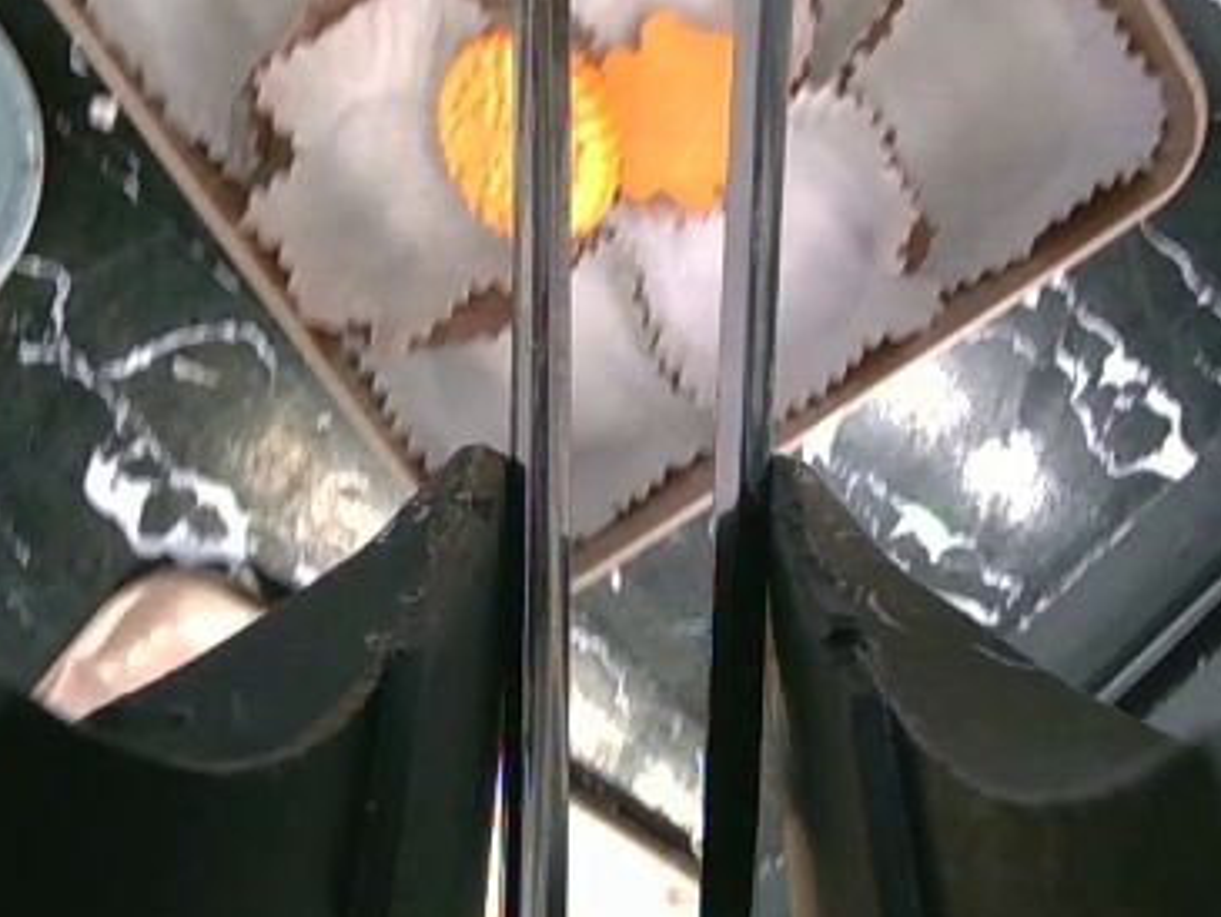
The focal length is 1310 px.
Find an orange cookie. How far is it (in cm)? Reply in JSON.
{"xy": [670, 81], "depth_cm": 29.3}
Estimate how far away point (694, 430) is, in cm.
29.9
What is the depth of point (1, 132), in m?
0.297
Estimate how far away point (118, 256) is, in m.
0.308
